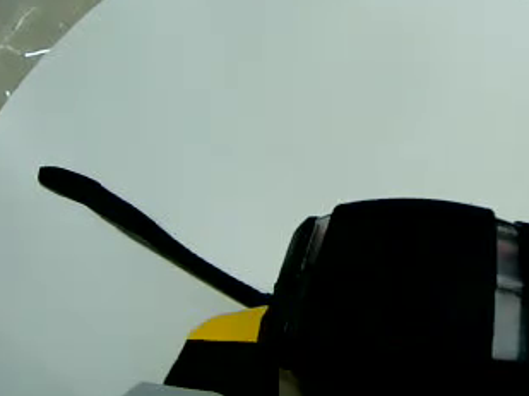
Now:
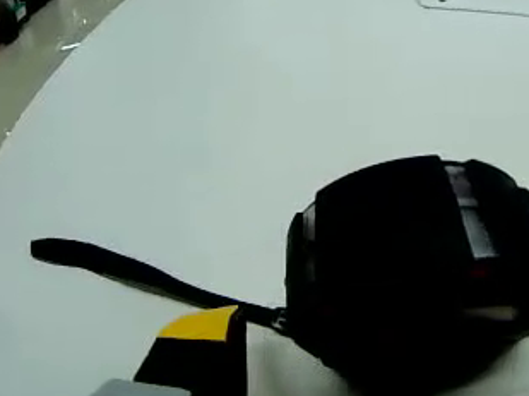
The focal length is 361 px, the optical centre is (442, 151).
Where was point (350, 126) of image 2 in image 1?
[412, 105]
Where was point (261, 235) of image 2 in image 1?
[283, 202]
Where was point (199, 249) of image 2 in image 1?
[216, 199]
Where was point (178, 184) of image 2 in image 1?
[216, 123]
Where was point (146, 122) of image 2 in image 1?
[202, 50]
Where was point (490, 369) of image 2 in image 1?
out of view
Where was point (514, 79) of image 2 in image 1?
out of view
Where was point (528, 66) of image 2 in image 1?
out of view
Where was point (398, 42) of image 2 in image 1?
[488, 25]
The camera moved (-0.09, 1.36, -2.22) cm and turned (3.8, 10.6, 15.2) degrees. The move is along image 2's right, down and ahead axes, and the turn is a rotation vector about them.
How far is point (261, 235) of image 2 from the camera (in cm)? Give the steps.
In image 1: (283, 202)
Lens distortion: too large to triangulate
Estimated depth ≈ 15.9 cm
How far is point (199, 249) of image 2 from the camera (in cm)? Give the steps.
In image 1: (216, 199)
Lens distortion: too large to triangulate
Estimated depth ≈ 14.4 cm
